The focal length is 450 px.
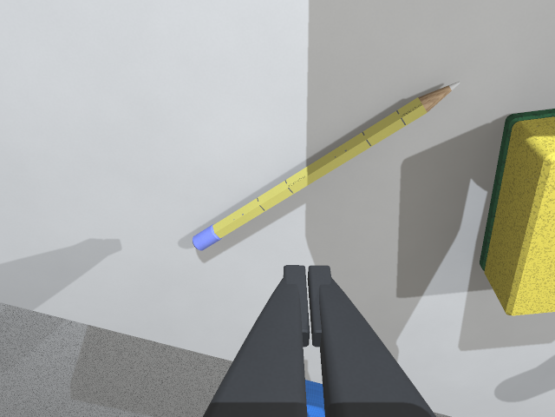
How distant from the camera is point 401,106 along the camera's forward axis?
191 mm

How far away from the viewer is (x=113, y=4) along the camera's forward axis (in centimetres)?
16.6

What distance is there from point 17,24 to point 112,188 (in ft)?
0.251

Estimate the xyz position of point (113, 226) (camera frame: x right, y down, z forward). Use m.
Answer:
(-0.082, 0.009, 0.227)

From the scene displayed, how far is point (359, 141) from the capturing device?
0.192 metres

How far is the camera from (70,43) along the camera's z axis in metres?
0.174

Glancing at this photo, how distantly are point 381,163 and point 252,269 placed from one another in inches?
3.53

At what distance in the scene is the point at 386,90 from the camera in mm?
187

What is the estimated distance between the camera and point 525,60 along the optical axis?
0.590 ft

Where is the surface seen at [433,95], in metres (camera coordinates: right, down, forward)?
(0.062, -0.045, 0.182)

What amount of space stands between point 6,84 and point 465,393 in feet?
1.087

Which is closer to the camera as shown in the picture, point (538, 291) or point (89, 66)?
point (89, 66)

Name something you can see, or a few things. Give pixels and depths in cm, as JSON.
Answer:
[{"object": "pencil", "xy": [323, 166], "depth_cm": 19.8}]

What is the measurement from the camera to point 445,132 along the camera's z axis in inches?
7.80

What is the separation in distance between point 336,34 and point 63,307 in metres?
0.211

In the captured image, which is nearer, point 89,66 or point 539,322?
point 89,66

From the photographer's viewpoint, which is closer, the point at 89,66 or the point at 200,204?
the point at 89,66

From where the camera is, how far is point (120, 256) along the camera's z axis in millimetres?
239
